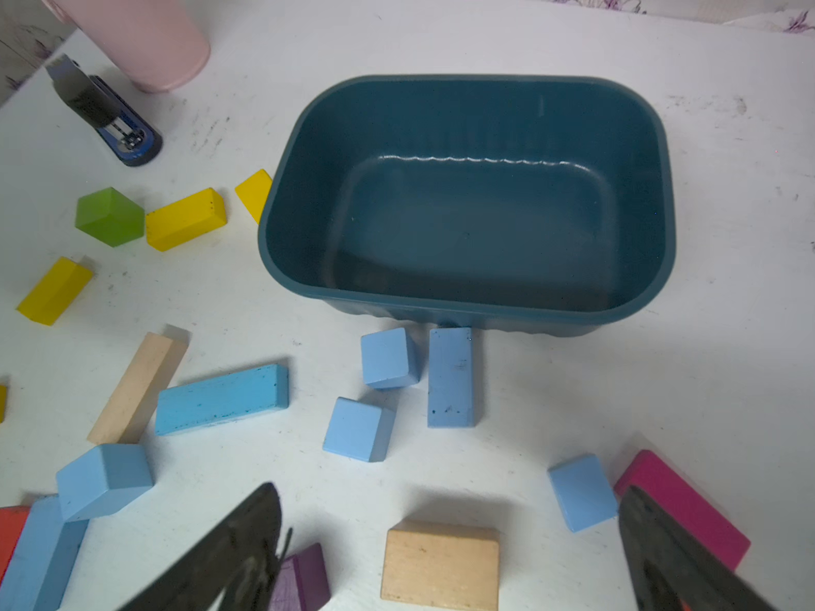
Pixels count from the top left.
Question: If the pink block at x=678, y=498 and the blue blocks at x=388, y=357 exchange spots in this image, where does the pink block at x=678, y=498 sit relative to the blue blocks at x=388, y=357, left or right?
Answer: left

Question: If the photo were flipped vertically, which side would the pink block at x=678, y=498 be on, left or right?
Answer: right

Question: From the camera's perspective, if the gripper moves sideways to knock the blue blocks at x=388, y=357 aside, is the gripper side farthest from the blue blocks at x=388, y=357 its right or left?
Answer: right

